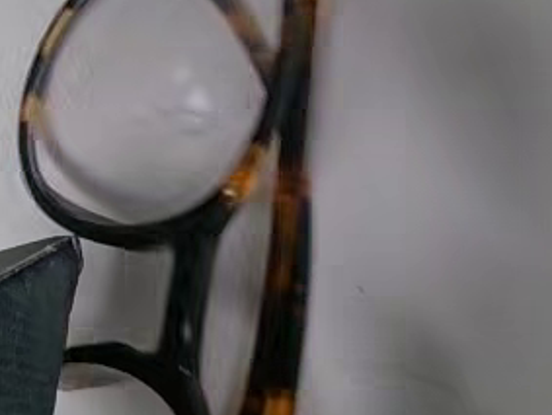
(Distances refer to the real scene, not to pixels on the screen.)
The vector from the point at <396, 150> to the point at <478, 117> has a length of 1.5 cm.
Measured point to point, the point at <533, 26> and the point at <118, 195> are 7.6 cm apart.
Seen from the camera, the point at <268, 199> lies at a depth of 12.4 cm.
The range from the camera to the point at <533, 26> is 13.0 cm.
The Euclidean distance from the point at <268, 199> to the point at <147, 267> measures 2.2 cm.
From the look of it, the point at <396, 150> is 12.6 cm from the camera.
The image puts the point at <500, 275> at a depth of 12.2 cm.
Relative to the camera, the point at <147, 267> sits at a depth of 12.1 cm.
